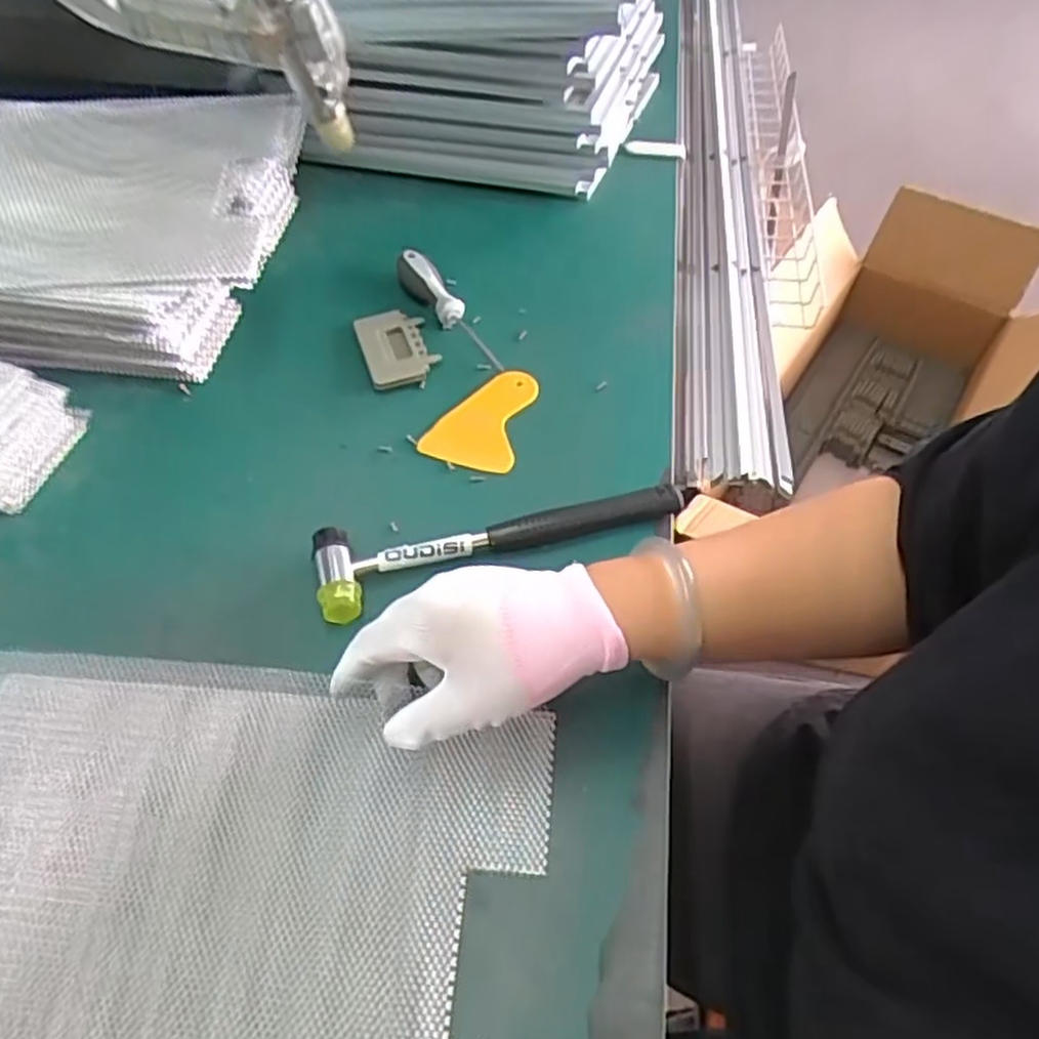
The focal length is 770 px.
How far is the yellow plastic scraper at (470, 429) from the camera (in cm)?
57.7
